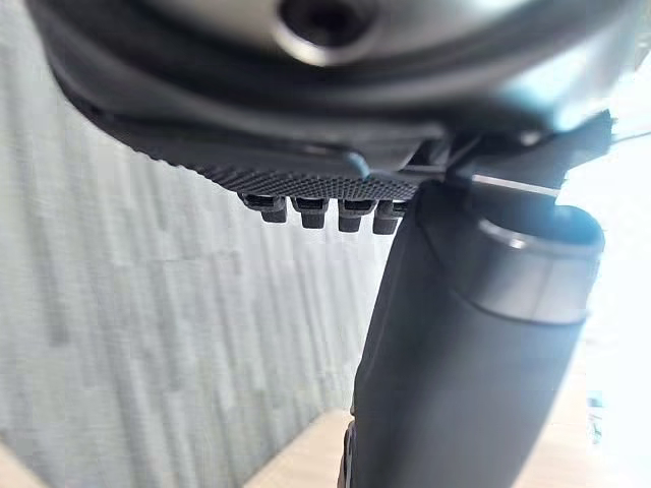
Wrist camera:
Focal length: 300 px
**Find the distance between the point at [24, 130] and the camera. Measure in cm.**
Around 51.7 centimeters.

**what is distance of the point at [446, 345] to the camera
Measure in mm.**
About 50 millimeters from the camera.

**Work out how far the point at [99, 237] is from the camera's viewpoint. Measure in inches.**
The depth is 23.3 inches.

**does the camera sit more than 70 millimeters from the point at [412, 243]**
nope

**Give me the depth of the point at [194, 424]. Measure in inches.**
That's 27.6 inches.

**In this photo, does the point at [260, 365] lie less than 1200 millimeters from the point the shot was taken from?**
yep

